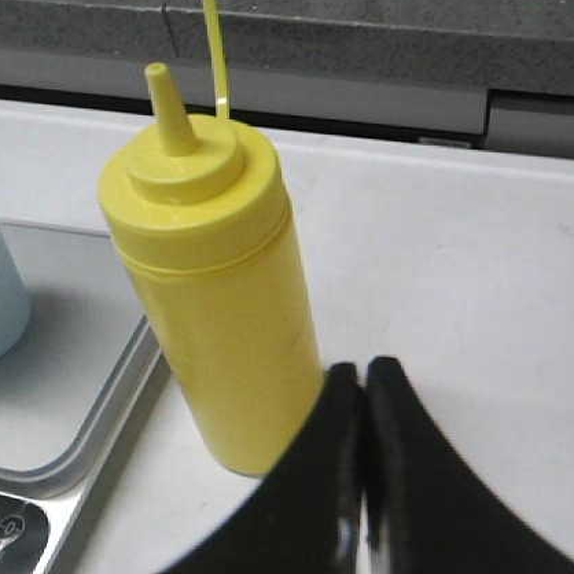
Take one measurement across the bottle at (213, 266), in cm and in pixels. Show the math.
Actual size ≈ 5.7 cm
Edges: (137, 292), (296, 239)
Size in pixels = √((296 − 137)² + (292 − 239)²) = 168 px
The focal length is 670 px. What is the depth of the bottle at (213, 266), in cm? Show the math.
Depth = focal length × actual size ÷ size in pixels = 670 × 5.7 ÷ 168 = 22.7 cm
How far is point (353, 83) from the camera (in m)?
0.489
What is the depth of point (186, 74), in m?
0.512
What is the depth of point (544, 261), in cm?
41.0
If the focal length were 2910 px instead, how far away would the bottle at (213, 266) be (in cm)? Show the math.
Depth = focal length × actual size ÷ size in pixels = 2910 × 5.7 ÷ 168 = 98.7 cm
